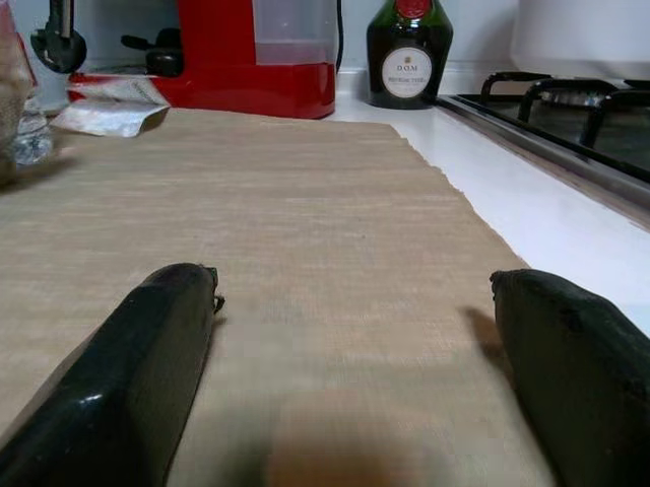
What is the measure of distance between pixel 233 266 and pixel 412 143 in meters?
0.22

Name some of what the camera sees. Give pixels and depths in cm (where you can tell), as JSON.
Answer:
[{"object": "counter", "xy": [527, 217]}, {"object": "dark green bottle", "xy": [406, 54], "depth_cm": 45.2}]

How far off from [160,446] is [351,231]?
0.11 meters

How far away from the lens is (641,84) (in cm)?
36.0

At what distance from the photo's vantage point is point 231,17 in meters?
0.35

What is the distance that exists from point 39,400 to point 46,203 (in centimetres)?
16.1

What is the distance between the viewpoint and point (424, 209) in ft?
0.60

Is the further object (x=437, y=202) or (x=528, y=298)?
(x=437, y=202)

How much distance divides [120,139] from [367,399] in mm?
283

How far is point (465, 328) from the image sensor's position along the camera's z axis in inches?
4.30

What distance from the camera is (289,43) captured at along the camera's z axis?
363mm

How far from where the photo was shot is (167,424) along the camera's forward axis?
0.07 m

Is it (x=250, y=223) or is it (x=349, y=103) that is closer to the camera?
(x=250, y=223)

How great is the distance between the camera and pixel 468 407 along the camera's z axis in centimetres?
8.6

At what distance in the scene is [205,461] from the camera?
76 mm

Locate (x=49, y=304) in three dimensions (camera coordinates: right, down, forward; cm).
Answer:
(-7.8, 1.9, 11.6)

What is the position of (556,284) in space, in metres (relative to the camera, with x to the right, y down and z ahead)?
(0.045, 0.009, 0.080)
